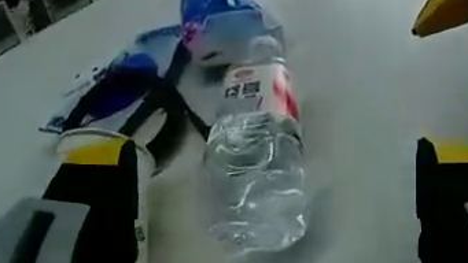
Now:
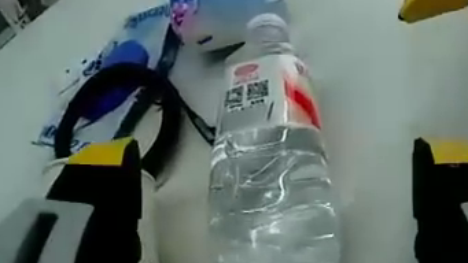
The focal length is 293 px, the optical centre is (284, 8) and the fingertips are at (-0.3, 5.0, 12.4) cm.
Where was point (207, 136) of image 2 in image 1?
[204, 132]
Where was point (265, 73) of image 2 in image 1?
[258, 76]
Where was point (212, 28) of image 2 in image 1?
[217, 45]
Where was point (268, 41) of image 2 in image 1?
[263, 56]
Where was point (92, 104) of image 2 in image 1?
[102, 103]
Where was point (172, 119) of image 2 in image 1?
[174, 119]
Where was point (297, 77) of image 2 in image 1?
[284, 81]
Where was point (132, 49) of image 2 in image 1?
[142, 61]
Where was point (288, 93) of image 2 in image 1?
[275, 92]
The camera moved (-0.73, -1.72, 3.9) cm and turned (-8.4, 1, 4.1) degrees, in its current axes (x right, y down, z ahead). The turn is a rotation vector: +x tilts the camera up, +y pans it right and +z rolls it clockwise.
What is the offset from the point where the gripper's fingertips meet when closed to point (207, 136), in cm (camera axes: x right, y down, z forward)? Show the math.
Match in image 1: (204, 132)
Lens distortion: noticeable, but triangulation still works here
With the camera's turn undone = (204, 132) rotated by (8.4, -1, -4.1) degrees = (210, 90)
Shift in y = 90 − 136 = -46 px
Pixels from centre = 90 − 8 = 82 px
Depth = (focal length × move down − pixels from centre × move ahead) / shift = (293 × (-1.72) − 82 × 3.9) / (-46) = (-503.96 − 319.8) / (-46) = -823.76 / (-46) = 17.9 cm
Right of the camera ≈ -5.2 cm
Down from the camera ≈ 8.6 cm
Offset = (right, down, depth) − fingertips = (-5.2, 8.6, 17.9) − (-0.3, 5.0, 12.4) = (-4.9, 3.6, 5.5) cm
Is that point where the fingertips would close? no
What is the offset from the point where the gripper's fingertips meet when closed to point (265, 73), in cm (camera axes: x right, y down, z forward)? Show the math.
Match in image 1: (258, 76)
Lens distortion: small
With the camera's turn undone = (258, 76) rotated by (8.4, -1, -4.1) degrees = (257, 34)
Shift in y = 34 − 73 = -39 px
Pixels from centre = 34 − 8 = 26 px
Depth = (focal length × move down − pixels from centre × move ahead) / shift = (293 × (-1.72) − 26 × 3.9) / (-39) = (-503.96 − 101.4) / (-39) = -605.36 / (-39) = 15.5 cm
Right of the camera = (x − centre x) × depth / focal length = (265 − 284) × 15.5 / 293 = -1.0 cm
Down from the camera = (y − centre y) × depth / focal length = (73 − 8) × 15.5 / 293 = 3.4 cm
Offset = (right, down, depth) − fingertips = (-1.0, 3.4, 15.5) − (-0.3, 5.0, 12.4) = (-0.7, -1.6, 3.1) cm
Is that point where the fingertips would close? no
